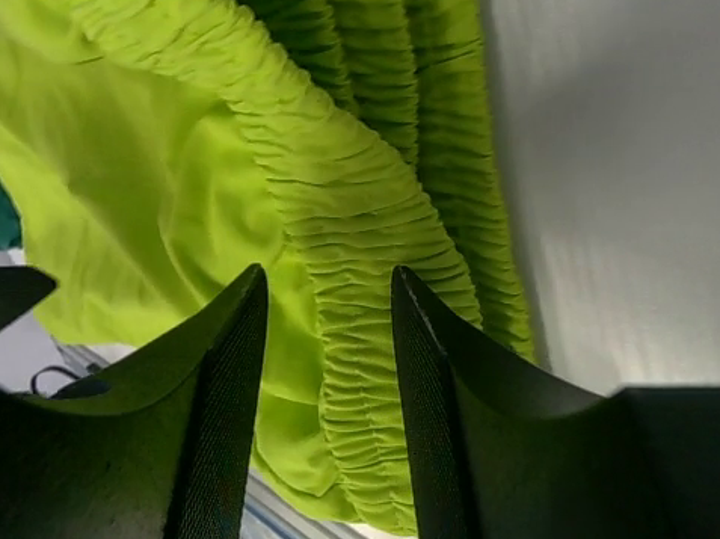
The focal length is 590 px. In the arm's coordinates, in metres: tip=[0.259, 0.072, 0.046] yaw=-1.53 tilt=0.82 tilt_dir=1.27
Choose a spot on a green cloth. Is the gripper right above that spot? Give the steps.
Green cloth: at (209, 52)
Where the gripper would land: (326, 277)
Error right in the image: about -0.020 m
Error up in the image: about 0.058 m
Image right, in the arm's axes = (cos(yaw), sin(yaw)) = (cos(-1.53), sin(-1.53)) = (0.041, -0.999)
Image up, in the arm's axes = (-sin(yaw), cos(yaw)) = (0.999, 0.041)
Move = error right * image right + error up * image up = -0.020 * (0.041, -0.999) + 0.058 * (0.999, 0.041) = (0.057, 0.022) m
New position = tip + move = (0.259, 0.072) + (0.057, 0.022) = (0.316, 0.094) m
Distance to move = sqrt(0.057^2 + 0.022^2) = 0.061 m
Lined up (within 0.02 m)? 0.061 >= 0.02, so no
